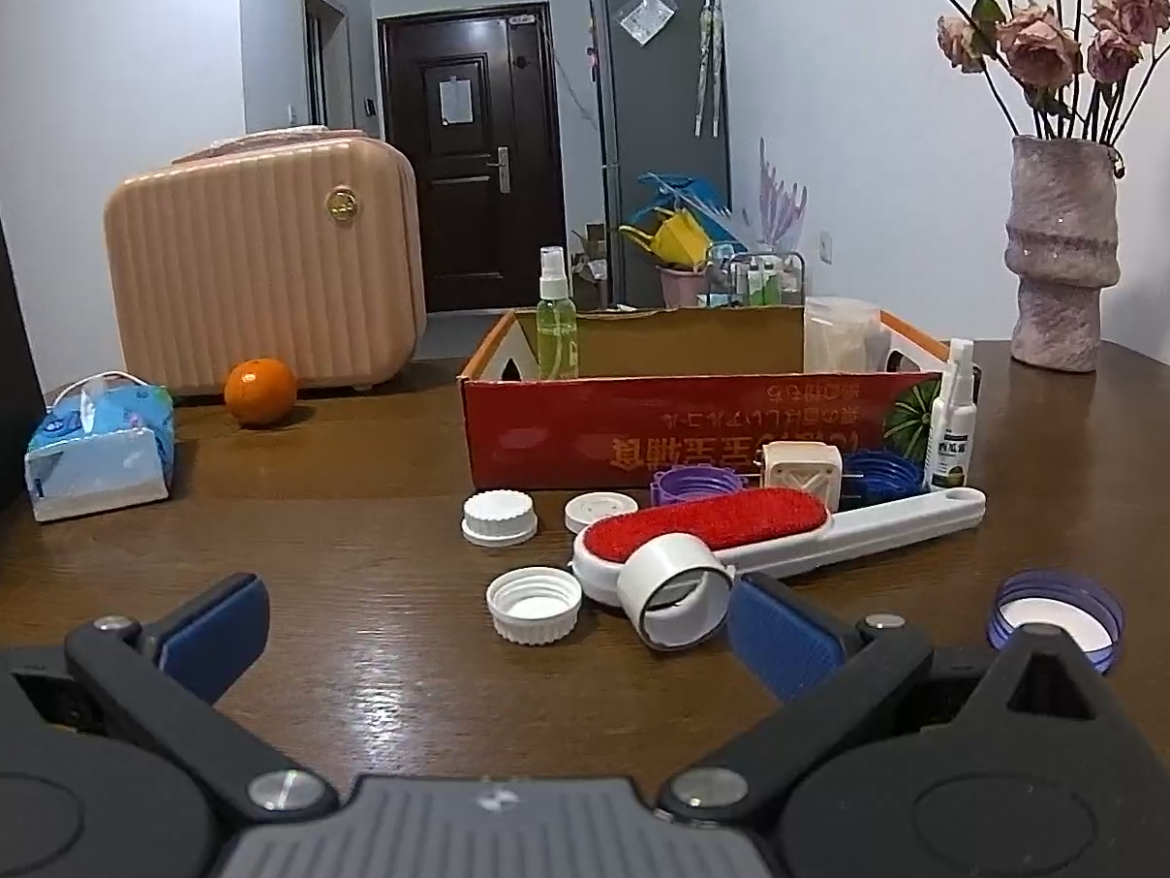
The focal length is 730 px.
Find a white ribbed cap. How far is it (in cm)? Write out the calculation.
Location: (533, 605)
Opposite edges: (488, 612), (582, 600)
Size in the image = √((582 − 488)² + (612 − 600)²) = 95 px
Actual size ≈ 4.0 cm
Depth = focal length × actual size / size in the image = 730 × 4.0 / 95 = 30.7 cm
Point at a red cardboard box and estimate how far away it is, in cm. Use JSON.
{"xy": [688, 422], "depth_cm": 41.3}
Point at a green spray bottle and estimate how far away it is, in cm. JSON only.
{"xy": [559, 322], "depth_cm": 58.5}
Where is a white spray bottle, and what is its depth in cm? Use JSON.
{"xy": [952, 422], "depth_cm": 35.1}
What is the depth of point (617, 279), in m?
3.28
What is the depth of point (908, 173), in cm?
133.0
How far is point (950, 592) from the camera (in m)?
0.29
